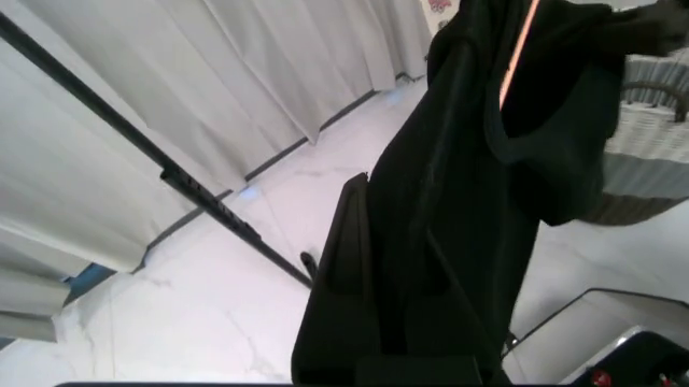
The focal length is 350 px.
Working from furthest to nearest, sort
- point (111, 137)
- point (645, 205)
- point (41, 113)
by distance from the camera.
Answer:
point (111, 137)
point (41, 113)
point (645, 205)

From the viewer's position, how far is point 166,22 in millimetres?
1096

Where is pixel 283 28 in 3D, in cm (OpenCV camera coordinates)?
(-22.0, -61.8, 129.4)

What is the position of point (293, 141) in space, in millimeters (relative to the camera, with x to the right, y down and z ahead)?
(-226, -244, 1599)

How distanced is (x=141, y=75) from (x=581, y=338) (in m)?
1.408

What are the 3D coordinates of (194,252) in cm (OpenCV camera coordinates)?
(-63.4, 24.5, 148.9)

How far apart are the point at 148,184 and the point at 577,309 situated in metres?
1.502

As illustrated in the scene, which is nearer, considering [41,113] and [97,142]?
[41,113]

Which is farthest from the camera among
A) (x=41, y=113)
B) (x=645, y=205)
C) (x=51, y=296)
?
(x=51, y=296)

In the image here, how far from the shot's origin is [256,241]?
0.795 metres

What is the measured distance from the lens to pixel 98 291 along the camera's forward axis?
1545mm

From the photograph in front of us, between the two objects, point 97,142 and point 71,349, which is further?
point 71,349

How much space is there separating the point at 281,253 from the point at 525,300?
0.841 metres

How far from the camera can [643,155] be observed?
737 millimetres

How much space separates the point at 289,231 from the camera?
1.394 meters

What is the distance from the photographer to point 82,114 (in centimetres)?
110.0

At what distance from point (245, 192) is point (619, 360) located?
1365mm

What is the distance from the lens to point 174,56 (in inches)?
46.48

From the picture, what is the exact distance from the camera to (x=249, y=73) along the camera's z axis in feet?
4.371

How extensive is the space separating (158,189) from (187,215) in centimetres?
17.6

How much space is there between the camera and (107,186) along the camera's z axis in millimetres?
1347

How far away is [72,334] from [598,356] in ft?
6.030
